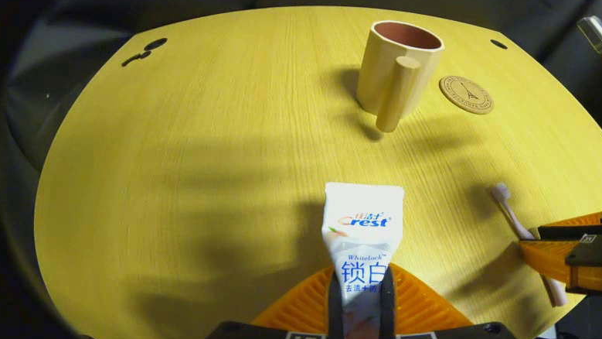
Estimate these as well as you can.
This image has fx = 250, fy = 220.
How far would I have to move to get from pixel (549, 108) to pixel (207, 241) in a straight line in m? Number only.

0.589

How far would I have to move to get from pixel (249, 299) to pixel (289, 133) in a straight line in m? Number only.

0.180

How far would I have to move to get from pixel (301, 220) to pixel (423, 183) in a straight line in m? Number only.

0.122

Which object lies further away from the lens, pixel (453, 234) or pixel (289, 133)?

pixel (289, 133)

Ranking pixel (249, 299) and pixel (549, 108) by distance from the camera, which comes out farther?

pixel (549, 108)

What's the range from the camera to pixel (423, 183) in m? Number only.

0.215

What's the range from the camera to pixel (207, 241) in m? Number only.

0.195

